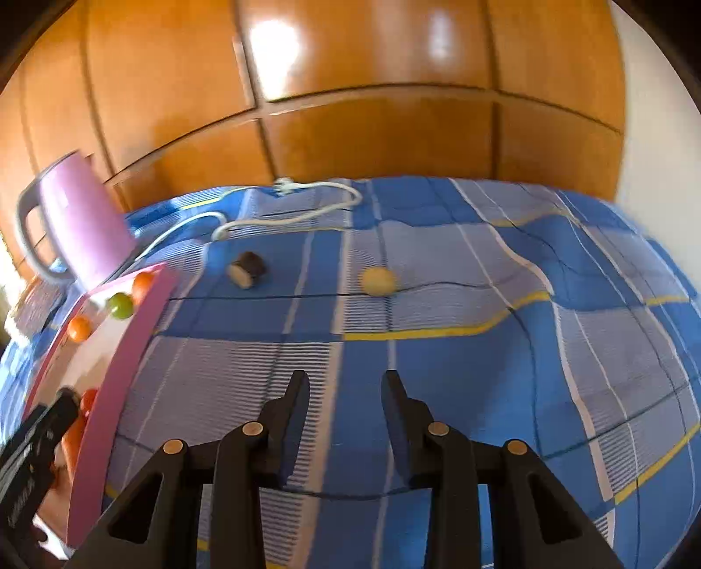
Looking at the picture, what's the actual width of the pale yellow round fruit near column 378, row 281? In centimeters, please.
Just about 3.0 centimeters.
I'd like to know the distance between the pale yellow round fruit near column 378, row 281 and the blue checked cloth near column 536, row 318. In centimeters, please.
About 12.4 centimeters.
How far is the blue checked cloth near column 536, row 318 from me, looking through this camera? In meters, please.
The blue checked cloth near column 536, row 318 sits about 0.152 meters away.
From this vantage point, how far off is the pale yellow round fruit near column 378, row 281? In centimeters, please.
Approximately 20.8 centimeters.
